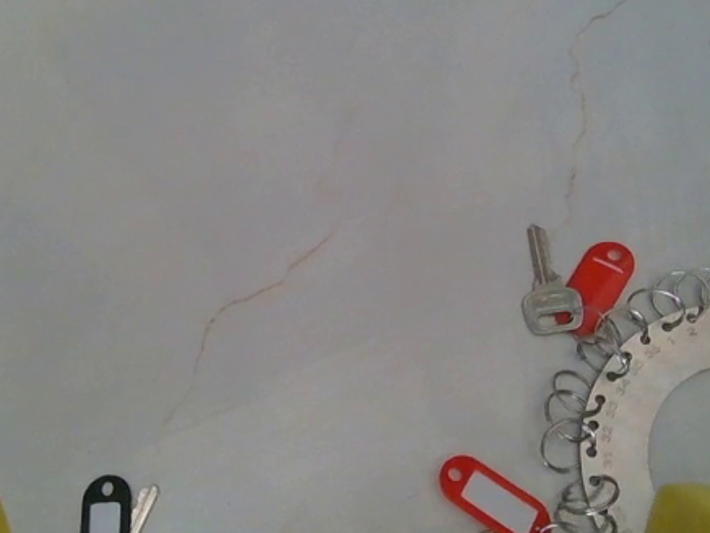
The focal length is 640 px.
**What's the z-distance of the keys at 494,499 from the camera?**
26.6 centimeters

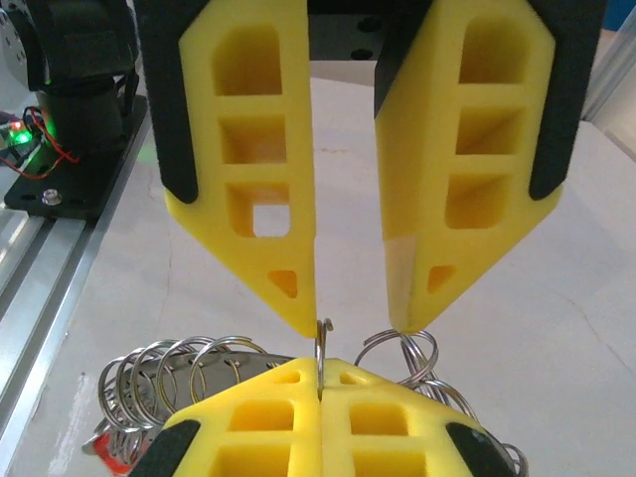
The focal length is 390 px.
**What's the z-distance of the point at 621,457 from the camera?**
25.8 centimeters

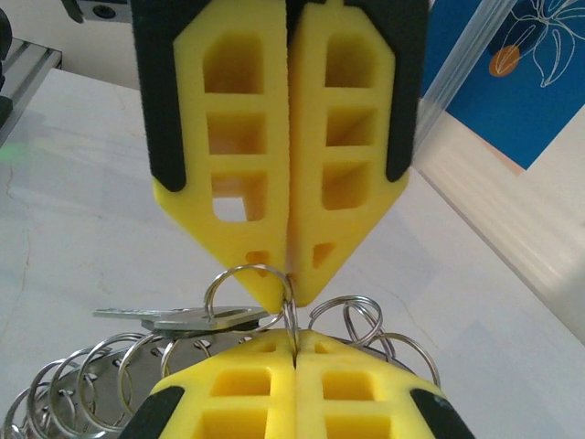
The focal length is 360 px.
**What's the z-distance of the point at 560,335 from the camera?**
48.4 centimeters

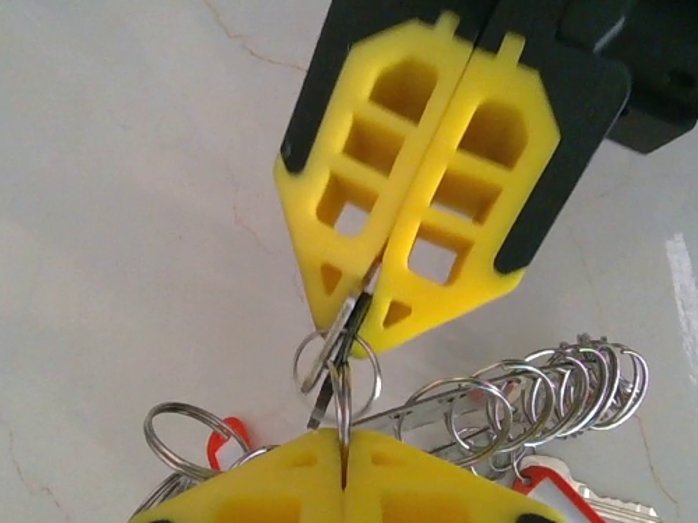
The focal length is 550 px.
**What's the z-distance of the keys at 571,505 from the camera?**
21.5 centimeters

